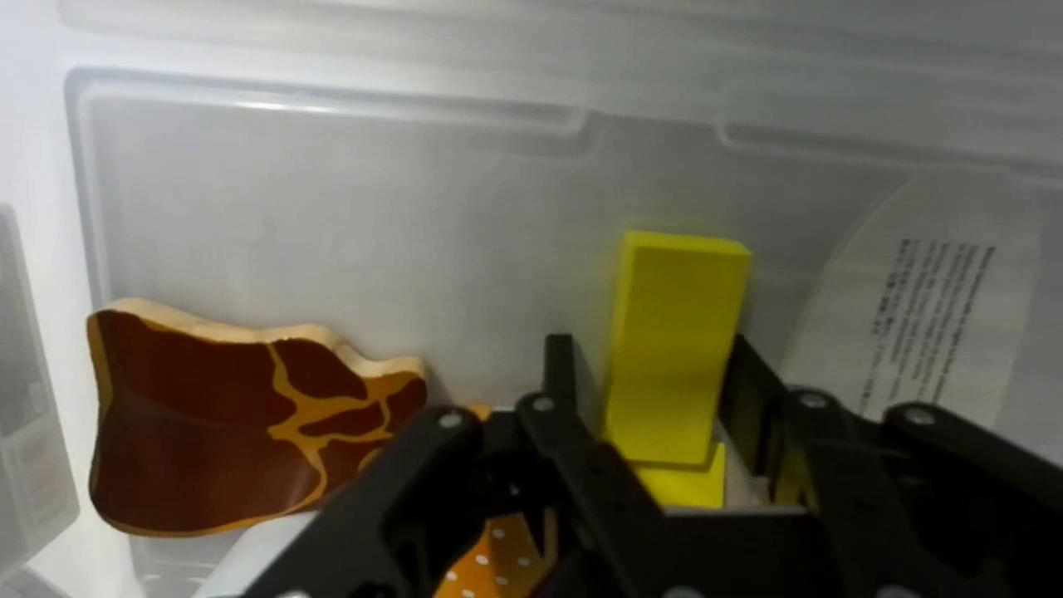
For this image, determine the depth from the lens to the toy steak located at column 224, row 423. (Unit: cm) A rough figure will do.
16 centimeters
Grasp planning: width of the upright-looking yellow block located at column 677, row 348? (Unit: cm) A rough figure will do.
3 centimeters
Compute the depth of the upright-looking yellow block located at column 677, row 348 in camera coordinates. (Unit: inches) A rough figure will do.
6 inches
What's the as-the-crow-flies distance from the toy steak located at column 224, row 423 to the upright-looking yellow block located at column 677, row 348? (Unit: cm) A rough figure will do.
12 centimeters
